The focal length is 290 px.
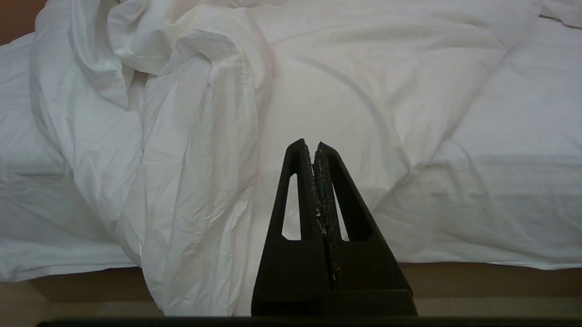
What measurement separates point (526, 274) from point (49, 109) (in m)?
1.017

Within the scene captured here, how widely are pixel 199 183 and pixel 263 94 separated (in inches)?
4.79

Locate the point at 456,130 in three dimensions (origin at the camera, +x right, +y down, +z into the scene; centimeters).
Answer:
(23.9, -5.2, 42.0)

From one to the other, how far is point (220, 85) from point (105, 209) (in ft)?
0.719

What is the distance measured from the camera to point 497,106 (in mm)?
466

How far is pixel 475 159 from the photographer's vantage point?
0.428 metres

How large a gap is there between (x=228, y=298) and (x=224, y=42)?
290mm

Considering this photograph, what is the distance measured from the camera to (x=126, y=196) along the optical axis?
0.354 metres

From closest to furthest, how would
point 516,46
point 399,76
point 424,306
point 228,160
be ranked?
point 228,160, point 399,76, point 516,46, point 424,306

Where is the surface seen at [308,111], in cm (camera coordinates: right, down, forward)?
(2.3, -6.9, 37.2)

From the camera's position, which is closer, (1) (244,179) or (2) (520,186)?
(1) (244,179)

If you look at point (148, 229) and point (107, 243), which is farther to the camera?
point (107, 243)

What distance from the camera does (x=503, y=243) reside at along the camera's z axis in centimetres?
52.2

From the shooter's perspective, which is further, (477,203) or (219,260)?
(477,203)

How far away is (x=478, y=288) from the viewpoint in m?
0.766

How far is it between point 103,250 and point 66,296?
1.410 feet

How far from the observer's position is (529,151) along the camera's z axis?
0.434 m

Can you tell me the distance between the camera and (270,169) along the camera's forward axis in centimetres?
35.6

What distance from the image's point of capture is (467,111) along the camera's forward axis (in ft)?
1.426

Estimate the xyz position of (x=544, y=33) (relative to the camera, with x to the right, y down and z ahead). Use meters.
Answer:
(0.634, -0.331, 0.726)

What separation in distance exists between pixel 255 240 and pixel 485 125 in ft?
1.240

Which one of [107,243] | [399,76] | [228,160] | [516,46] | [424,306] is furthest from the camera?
[424,306]

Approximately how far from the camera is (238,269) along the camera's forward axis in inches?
13.29
